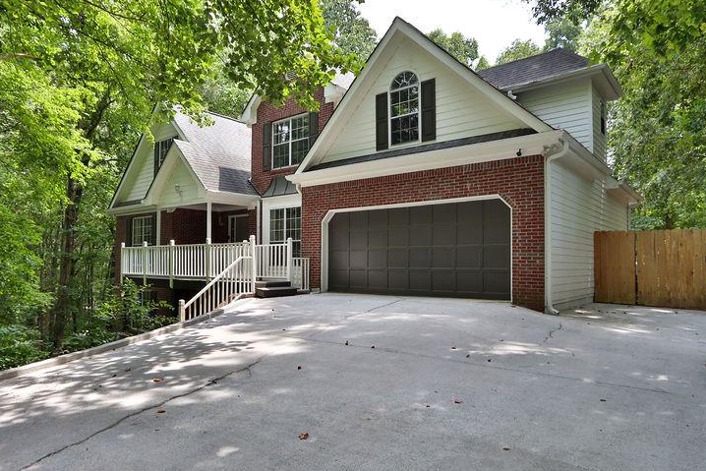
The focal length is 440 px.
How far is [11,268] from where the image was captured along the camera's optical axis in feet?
31.5

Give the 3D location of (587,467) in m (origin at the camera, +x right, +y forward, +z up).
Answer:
(1.40, 2.70, -1.40)

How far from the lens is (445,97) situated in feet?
35.0

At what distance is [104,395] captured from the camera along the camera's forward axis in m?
3.94

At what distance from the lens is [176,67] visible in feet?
29.7

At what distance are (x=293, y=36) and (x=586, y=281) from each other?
9.02 meters

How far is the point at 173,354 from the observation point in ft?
18.3

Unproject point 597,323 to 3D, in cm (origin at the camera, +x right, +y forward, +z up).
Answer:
(430, 808, -159)

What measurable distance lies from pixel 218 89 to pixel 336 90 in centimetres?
1368

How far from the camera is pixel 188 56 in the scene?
830 centimetres

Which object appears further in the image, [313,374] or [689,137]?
[689,137]

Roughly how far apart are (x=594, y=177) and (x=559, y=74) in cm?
274

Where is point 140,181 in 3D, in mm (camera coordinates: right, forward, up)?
(-8696, 17323, 2172)

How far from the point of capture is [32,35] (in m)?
9.15

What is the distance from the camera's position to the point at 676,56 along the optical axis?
1196cm

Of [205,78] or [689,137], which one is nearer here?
[205,78]

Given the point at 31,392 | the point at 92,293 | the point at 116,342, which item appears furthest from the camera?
the point at 92,293

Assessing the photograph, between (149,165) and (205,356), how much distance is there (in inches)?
549

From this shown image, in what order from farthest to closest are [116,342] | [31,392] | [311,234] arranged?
[311,234]
[116,342]
[31,392]

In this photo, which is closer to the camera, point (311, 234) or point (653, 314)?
point (653, 314)

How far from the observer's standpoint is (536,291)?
9.02m

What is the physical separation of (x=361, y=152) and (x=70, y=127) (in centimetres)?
723

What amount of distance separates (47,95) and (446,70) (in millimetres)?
9180
